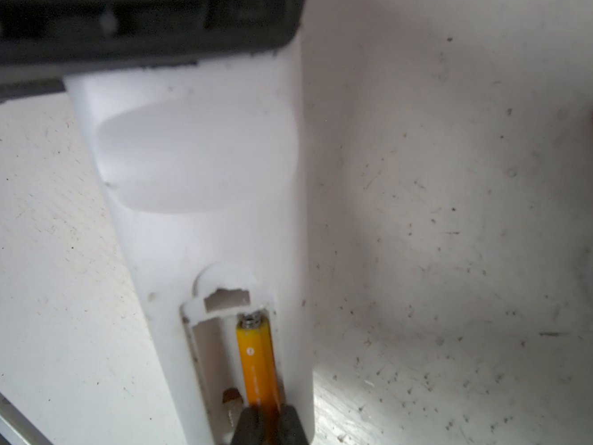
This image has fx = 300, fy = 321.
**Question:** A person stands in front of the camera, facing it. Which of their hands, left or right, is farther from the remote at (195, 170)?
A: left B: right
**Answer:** A

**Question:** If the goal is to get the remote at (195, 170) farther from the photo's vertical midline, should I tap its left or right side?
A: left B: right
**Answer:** B

